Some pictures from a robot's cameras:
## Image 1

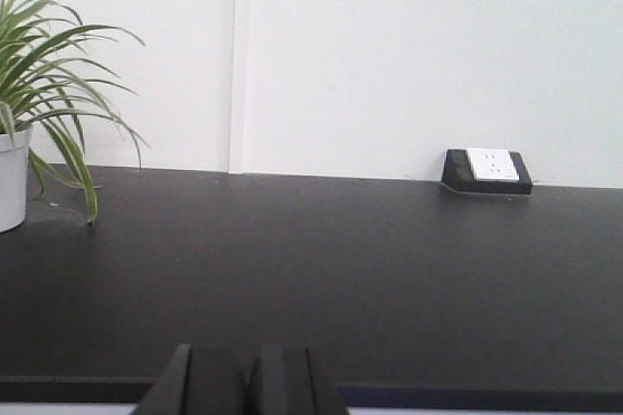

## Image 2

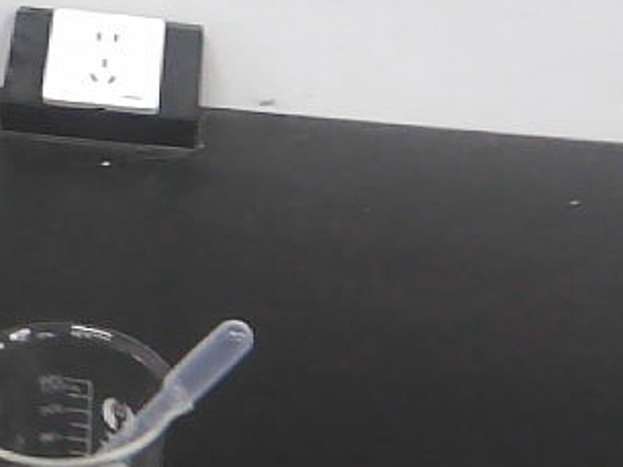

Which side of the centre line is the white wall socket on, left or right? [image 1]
Right.
